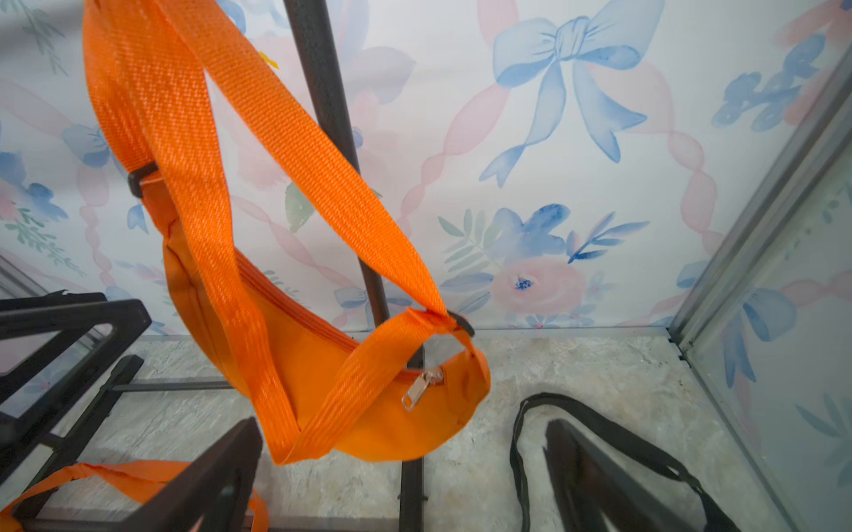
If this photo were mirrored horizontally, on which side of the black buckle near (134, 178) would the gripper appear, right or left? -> Left.
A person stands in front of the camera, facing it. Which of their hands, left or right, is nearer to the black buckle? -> Right.
